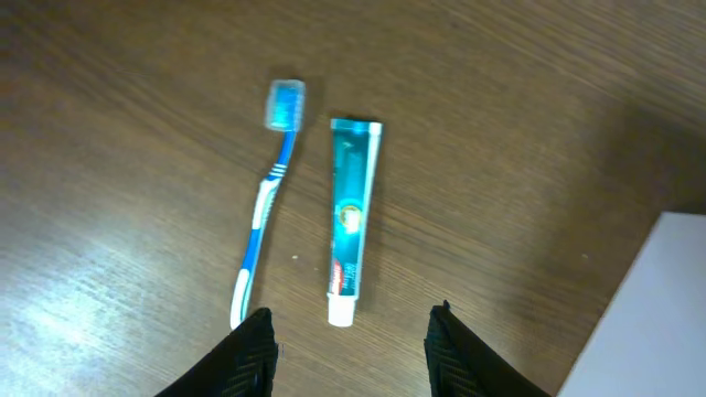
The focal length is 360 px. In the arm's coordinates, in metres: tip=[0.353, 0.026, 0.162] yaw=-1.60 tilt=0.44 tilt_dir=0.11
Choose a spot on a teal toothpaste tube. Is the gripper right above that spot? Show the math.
Teal toothpaste tube: pixel (353, 210)
Spot straight below the gripper: (368, 240)
Offset right in the picture ≈ -0.010 m
Offset up in the picture ≈ 0.024 m
Picture right, in the arm's axes = (cos(yaw), sin(yaw)) = (cos(-1.60), sin(-1.60)) = (-0.029, -1.000)
Picture up, in the arm's axes = (-sin(yaw), cos(yaw)) = (1.000, -0.029)
Move = offset right × picture right + offset up × picture up = -0.010 × (-0.029, -1.000) + 0.024 × (1.000, -0.029) = (0.024, 0.009) m
Goal = tip + move = (0.353, 0.026) + (0.024, 0.009) = (0.377, 0.035) m
Distance to move = √(0.024² + 0.009²) = 0.026 m
Lined up (within 0.02 m)? 0.026 ≥ 0.02, so no
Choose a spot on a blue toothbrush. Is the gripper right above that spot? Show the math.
Blue toothbrush: pixel (270, 199)
Spot straight below the gripper: (368, 240)
Offset right in the picture ≈ -0.072 m
Offset up in the picture ≈ 0.030 m
Picture right, in the arm's axes = (cos(yaw), sin(yaw)) = (cos(-1.60), sin(-1.60)) = (-0.029, -1.000)
Picture up, in the arm's axes = (-sin(yaw), cos(yaw)) = (1.000, -0.029)
Move = offset right × picture right + offset up × picture up = -0.072 × (-0.029, -1.000) + 0.030 × (1.000, -0.029) = (0.032, 0.071) m
Goal = tip + move = (0.353, 0.026) + (0.032, 0.071) = (0.385, 0.097) m
Distance to move = √(0.032² + 0.071²) = 0.078 m
Lined up (within 0.02 m)? 0.078 ≥ 0.02, so no
